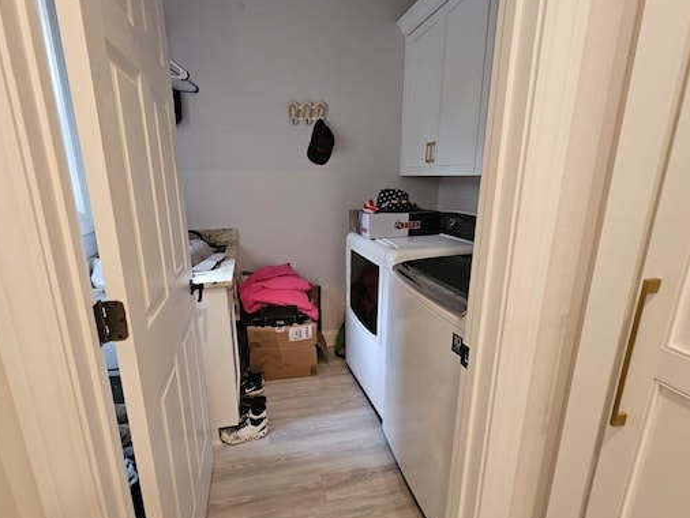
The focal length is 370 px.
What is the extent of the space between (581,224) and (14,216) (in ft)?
3.24

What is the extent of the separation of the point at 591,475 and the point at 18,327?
113 cm

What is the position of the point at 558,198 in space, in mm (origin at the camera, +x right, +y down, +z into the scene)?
(407, -113, 734)

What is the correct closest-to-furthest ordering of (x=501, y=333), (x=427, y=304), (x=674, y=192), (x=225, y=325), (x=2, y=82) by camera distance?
(x=2, y=82) → (x=674, y=192) → (x=501, y=333) → (x=427, y=304) → (x=225, y=325)

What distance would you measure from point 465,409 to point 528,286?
1.16 feet

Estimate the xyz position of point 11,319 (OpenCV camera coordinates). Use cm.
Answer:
(-51, 9, 54)

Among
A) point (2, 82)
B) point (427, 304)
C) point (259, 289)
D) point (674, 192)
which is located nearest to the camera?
point (2, 82)

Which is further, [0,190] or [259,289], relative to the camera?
[259,289]

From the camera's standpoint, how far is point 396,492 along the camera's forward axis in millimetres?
1569

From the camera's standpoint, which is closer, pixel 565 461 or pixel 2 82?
pixel 2 82

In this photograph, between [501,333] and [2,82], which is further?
[501,333]

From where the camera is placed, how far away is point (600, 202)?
0.76m

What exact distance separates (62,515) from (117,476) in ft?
0.32

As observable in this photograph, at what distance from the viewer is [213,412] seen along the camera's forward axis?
1.80 m

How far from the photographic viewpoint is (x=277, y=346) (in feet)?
7.74

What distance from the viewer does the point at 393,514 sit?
1.47 metres

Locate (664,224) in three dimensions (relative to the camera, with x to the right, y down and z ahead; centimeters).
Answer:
(55, -6, 66)

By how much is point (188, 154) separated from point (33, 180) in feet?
6.77

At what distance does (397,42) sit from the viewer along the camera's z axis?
2.60 metres

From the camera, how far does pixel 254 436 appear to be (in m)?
1.86

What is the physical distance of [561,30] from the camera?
25.7 inches

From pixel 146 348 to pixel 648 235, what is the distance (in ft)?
3.33

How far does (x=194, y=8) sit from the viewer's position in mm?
2263
